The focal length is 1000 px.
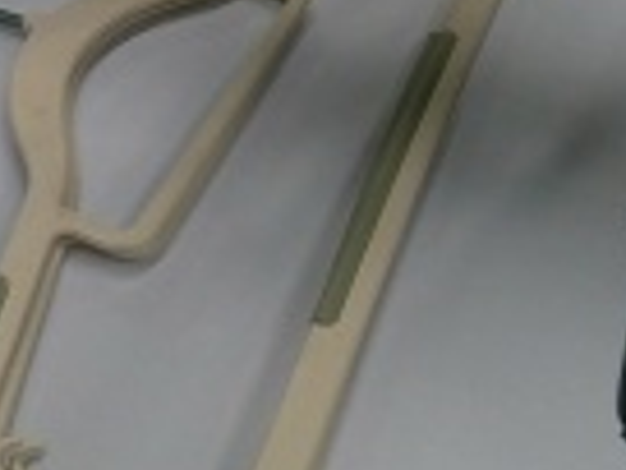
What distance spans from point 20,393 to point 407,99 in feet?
0.552

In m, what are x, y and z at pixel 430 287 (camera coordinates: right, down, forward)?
(0.029, 0.014, 0.280)

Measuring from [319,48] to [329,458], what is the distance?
0.535 feet

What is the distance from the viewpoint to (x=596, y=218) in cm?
31.7

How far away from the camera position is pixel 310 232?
11.14 inches

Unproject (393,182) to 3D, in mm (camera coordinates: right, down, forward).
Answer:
(22, -16, 303)

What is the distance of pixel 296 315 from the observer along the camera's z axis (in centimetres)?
26.1

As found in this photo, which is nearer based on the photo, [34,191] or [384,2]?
[34,191]

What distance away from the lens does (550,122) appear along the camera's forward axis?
347 millimetres

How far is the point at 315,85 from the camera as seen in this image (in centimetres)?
33.4

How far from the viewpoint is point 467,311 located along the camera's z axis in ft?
0.907

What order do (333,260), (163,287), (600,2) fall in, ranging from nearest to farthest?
(163,287) < (333,260) < (600,2)

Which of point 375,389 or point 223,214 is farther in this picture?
point 223,214

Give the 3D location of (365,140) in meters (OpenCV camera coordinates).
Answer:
(0.015, -0.029, 0.319)

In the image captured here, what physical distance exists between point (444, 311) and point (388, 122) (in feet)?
0.254

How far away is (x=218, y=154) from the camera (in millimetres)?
296

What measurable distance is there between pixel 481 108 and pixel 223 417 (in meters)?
0.158

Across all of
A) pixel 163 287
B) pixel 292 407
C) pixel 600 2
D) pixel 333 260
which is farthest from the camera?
pixel 600 2

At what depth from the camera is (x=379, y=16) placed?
0.371 metres

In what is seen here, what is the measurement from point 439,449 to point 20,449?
0.095 m

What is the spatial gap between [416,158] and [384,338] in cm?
7.3

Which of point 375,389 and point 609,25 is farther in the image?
point 609,25

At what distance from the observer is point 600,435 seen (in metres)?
0.258
